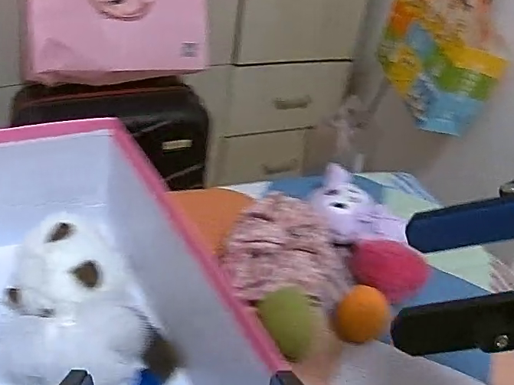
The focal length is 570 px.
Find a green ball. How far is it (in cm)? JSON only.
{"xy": [284, 321], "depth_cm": 40.0}
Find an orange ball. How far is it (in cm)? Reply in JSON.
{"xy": [361, 313], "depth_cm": 41.2}
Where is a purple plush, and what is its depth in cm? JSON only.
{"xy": [345, 206], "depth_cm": 50.4}
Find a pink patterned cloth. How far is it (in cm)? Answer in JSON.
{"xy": [284, 247], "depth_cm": 45.1}
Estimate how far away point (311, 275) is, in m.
0.439
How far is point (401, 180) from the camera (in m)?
0.632
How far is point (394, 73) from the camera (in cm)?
107.9
